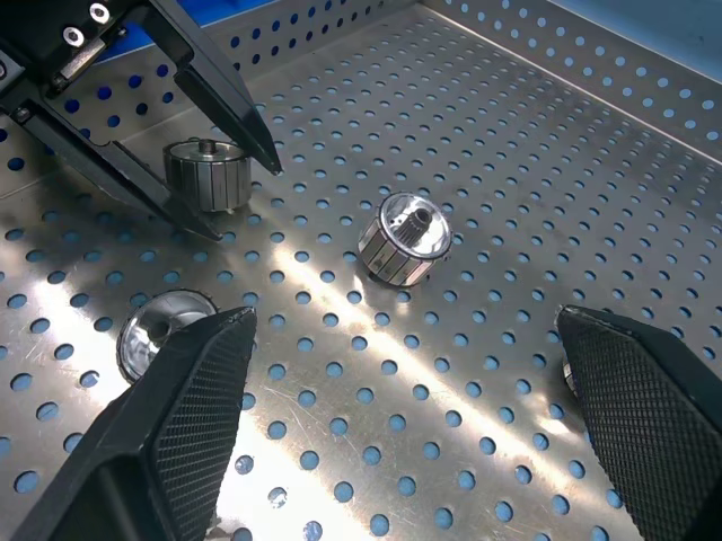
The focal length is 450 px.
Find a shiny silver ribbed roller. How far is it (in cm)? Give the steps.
Position in the image: (407, 237)
Edge pixels: (371, 271), (436, 206)
Span in pixels = √((436 - 371)² + (271 - 206)²) = 92 px
Actual span ≈ 4.5 cm
Depth = focal length · actual span / span in pixels = 450 · 4.5 / 92 = 22.0 cm
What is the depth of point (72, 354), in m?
0.182
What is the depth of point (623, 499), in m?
0.078
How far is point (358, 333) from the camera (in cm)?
21.5
